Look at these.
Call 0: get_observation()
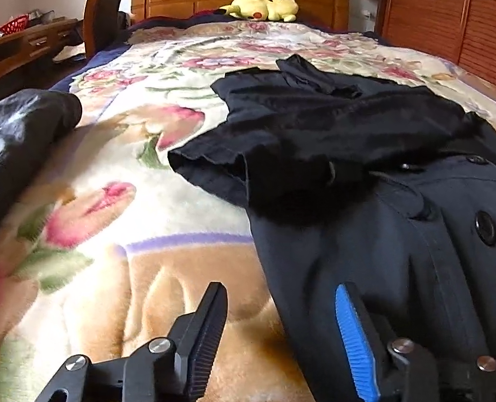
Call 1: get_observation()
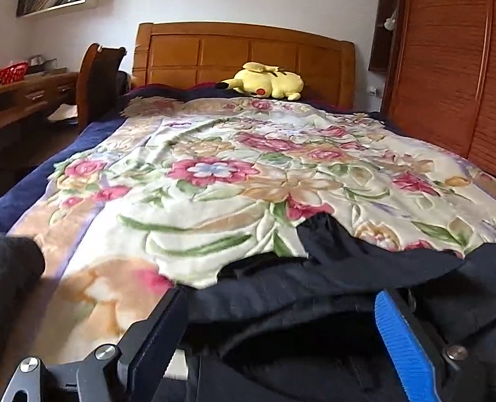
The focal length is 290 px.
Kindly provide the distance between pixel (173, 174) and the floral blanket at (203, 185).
9.0cm
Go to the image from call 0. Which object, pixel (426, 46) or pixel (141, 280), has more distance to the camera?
pixel (426, 46)
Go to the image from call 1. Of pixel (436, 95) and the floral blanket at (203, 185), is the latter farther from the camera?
nope
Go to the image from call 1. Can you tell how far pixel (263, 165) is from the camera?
69.7cm
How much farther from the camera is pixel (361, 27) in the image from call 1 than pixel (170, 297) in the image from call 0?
150.0cm
